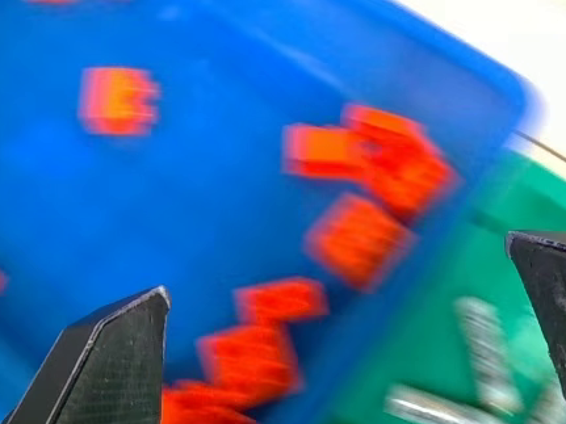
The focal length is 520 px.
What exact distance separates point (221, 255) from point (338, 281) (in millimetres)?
52

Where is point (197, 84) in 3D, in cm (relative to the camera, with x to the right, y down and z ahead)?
(-4.2, -6.3, 26.5)

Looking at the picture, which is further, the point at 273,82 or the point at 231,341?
the point at 273,82

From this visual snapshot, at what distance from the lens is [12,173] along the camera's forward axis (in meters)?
0.235

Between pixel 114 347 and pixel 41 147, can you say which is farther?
pixel 41 147

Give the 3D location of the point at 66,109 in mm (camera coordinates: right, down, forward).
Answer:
(-103, -49, 252)

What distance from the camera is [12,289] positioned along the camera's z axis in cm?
21.1

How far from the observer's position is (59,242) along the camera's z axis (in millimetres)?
224

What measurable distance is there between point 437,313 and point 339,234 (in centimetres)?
5.3

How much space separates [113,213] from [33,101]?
7.1cm

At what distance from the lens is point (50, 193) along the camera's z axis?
23.3 centimetres

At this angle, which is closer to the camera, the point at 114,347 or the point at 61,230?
the point at 114,347

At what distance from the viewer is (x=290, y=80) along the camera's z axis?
0.267 m

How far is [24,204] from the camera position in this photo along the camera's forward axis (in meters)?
0.229

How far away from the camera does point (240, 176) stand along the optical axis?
245 mm

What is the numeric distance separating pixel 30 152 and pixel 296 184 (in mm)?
122

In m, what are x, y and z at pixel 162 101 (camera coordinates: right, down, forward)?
(-0.059, -0.054, 0.259)

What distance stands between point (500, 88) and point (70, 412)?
0.700ft

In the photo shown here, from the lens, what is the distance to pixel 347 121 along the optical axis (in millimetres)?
252

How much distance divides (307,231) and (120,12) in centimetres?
15.5

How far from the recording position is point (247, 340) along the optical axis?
0.200 metres

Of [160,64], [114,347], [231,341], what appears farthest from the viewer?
[160,64]

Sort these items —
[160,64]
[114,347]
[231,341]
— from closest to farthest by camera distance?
[114,347] < [231,341] < [160,64]
